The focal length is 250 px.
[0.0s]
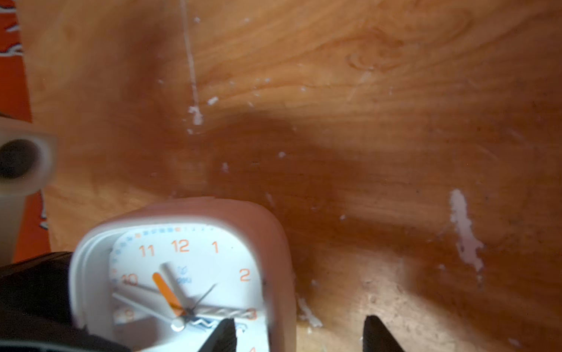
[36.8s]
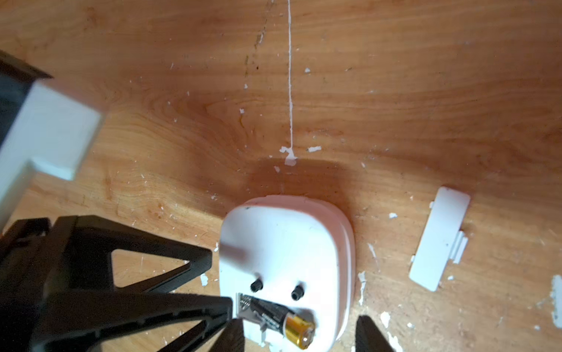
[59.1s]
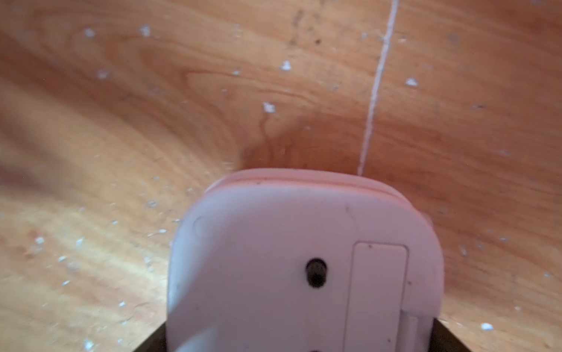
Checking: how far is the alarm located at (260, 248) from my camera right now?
7.6 cm
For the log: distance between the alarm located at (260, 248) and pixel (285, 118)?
6.1 cm
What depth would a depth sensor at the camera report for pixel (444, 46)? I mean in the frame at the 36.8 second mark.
14.3 cm
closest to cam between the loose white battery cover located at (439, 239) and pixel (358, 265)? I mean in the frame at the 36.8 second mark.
the loose white battery cover located at (439, 239)
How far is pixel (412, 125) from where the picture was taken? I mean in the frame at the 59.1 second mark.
10.8 cm
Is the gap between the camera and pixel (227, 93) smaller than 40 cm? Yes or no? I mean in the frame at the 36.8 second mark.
yes
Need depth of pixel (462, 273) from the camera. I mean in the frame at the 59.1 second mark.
10.8 cm
